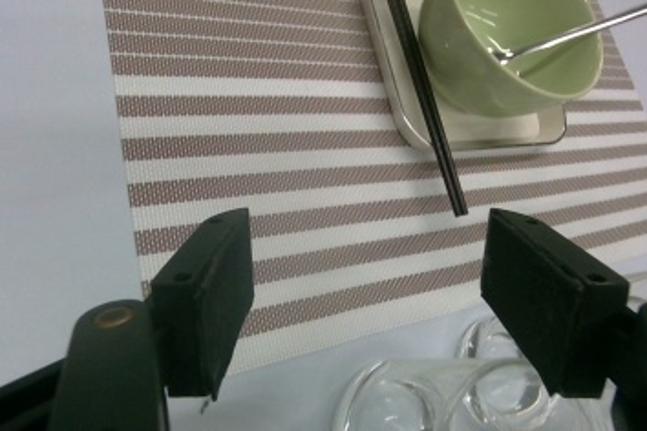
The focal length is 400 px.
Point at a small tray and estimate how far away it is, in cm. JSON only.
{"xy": [476, 132], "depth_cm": 27.5}
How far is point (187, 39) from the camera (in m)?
0.213
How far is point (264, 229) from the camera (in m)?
0.201
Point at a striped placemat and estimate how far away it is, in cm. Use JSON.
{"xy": [260, 134], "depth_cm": 21.4}
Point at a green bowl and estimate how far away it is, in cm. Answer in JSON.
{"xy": [481, 79], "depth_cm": 22.0}
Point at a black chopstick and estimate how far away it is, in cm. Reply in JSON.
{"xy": [454, 198], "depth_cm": 22.7}
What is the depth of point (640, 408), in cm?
6.3
